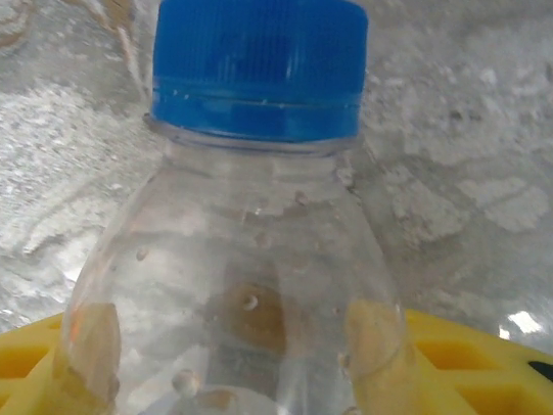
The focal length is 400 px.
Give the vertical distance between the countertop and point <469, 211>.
Approx. 0.000 m.
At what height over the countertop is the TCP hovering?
Approx. 0.021 m.
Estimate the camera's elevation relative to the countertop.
Approx. 0.101 m.
